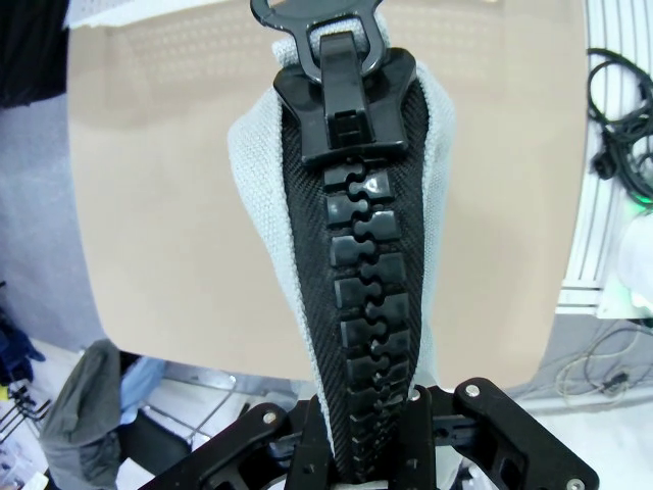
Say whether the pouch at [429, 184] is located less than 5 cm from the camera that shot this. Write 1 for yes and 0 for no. 0
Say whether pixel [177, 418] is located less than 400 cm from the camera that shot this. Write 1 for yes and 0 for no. 1
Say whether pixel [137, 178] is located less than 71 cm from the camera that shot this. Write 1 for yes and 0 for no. 1
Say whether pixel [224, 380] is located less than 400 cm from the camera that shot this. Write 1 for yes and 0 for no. 1
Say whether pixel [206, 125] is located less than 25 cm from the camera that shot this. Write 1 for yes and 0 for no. 0
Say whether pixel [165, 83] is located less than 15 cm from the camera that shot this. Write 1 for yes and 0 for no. 0
